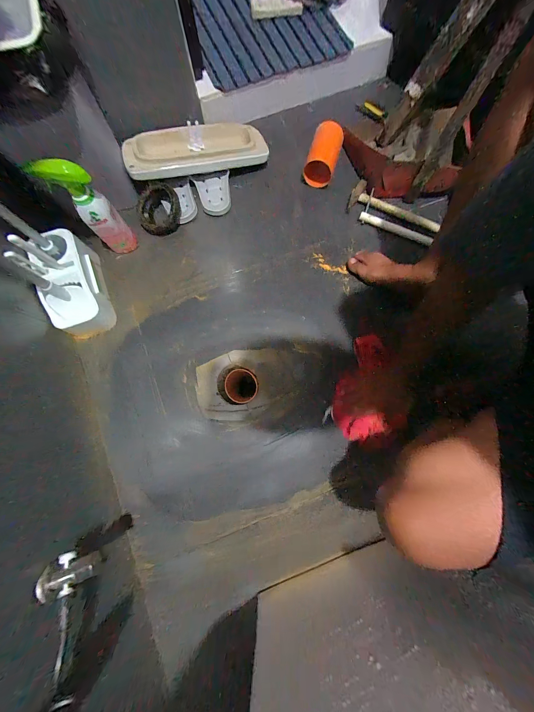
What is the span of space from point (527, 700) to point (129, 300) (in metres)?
0.874

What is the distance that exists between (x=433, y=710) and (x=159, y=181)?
0.990 m

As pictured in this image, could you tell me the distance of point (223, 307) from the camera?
0.630m

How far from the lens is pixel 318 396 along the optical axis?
0.584m

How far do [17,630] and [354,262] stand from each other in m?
0.943

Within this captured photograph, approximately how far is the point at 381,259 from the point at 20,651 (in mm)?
977

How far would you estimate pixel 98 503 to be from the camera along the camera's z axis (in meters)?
0.503

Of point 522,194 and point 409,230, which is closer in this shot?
point 522,194

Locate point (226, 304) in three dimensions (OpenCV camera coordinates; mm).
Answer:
(-106, -137, 632)

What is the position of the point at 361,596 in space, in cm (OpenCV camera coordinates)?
(15.6, 39.5, 39.4)

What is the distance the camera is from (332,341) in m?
0.609

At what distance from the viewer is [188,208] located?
0.644 metres

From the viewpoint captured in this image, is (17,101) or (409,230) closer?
(17,101)

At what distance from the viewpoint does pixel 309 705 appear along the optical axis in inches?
10.95

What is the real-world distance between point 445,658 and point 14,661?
57.6cm

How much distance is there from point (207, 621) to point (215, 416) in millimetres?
375

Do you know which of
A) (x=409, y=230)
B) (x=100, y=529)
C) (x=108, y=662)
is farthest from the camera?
(x=409, y=230)

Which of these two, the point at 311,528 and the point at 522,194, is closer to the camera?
the point at 522,194

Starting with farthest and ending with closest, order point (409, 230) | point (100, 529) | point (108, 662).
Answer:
point (409, 230) → point (100, 529) → point (108, 662)

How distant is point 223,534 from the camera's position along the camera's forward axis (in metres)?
0.526

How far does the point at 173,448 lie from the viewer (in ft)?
1.829

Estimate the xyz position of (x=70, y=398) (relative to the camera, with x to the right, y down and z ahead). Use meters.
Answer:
(-0.447, 0.096, 0.544)

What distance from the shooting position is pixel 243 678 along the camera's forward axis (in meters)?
0.344
